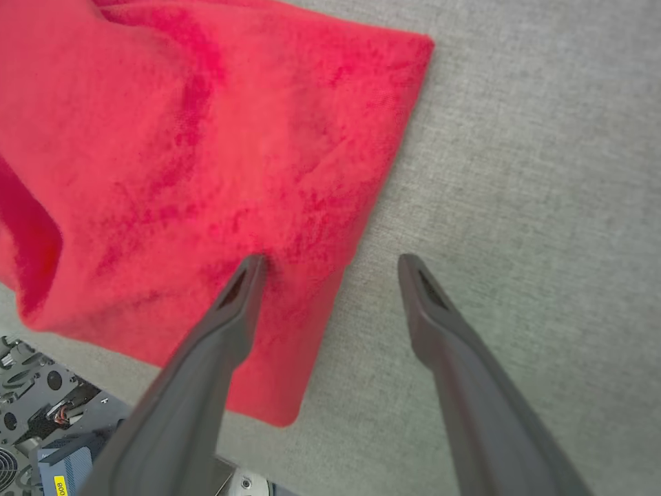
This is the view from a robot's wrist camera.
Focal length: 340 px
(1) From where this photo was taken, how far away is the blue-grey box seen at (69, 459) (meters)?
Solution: Depth: 0.391 meters.
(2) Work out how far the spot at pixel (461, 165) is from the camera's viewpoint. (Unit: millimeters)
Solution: The camera is 122 millimeters from the spot at pixel (461, 165).
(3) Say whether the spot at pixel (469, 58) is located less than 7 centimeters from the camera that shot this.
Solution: no
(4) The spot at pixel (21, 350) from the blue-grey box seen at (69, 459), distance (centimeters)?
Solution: I get 14.8 centimeters.
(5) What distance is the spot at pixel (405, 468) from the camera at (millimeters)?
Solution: Approximately 139 millimeters.
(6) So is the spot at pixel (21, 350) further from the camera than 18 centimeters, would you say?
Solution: yes
